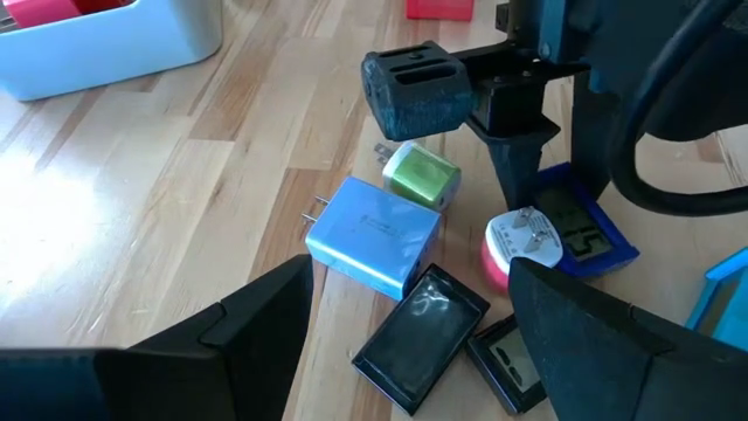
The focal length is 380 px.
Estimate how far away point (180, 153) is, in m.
0.265
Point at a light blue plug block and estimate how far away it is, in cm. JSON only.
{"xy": [375, 234], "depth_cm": 18.7}
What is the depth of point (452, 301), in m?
0.179
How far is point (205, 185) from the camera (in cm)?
24.7
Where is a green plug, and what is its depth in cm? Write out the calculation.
Location: (420, 176)
Endpoints: (403, 196), (426, 150)
Size in pixels = sqrt((426 - 403)**2 + (196 - 150)**2) = 51 px
Actual size ~ 2.9 cm
Distance = focal length * actual size / size in pixels = 380 * 2.9 / 51 = 21.6 cm
